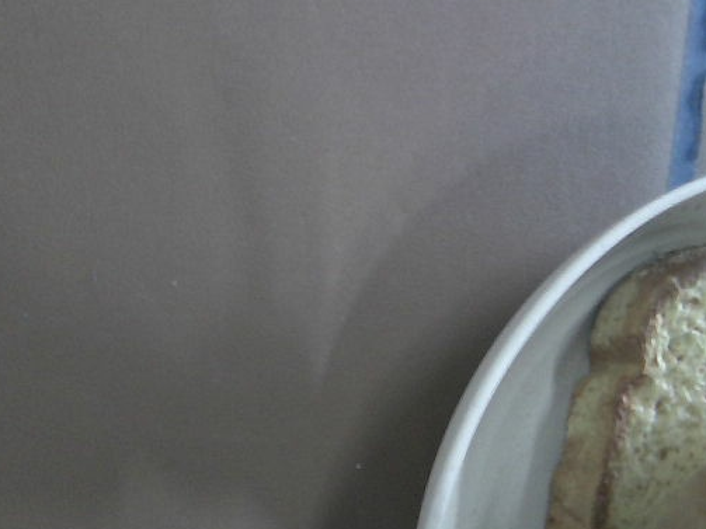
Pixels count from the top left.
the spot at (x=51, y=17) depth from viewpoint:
0.138 meters.
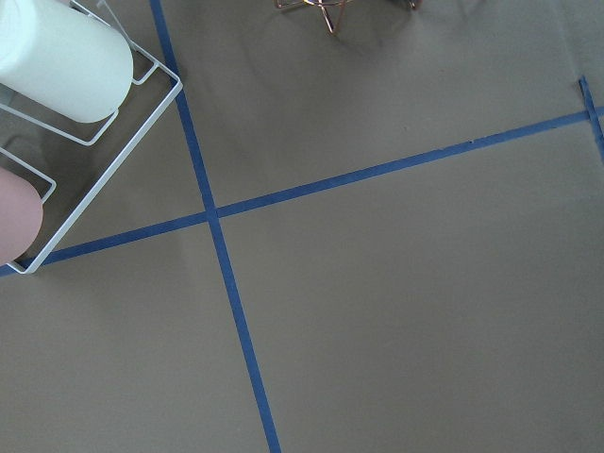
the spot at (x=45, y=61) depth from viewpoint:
0.274 meters.
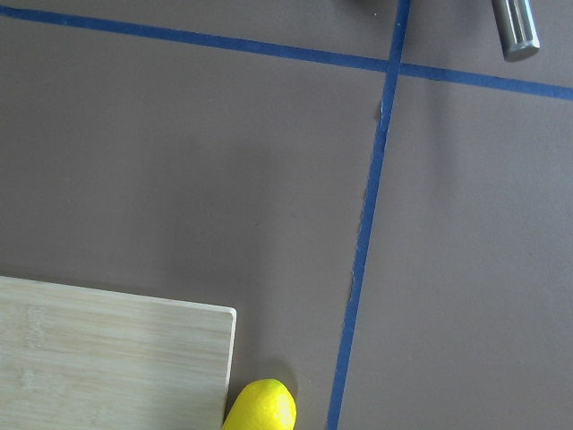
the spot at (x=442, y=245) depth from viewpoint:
0.365 meters.
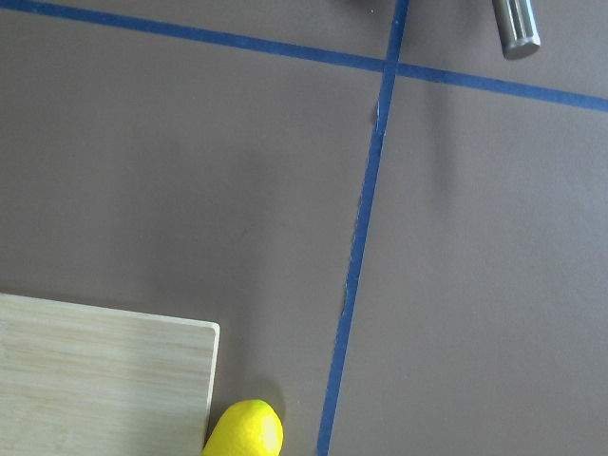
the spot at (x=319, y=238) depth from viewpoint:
0.363 meters.
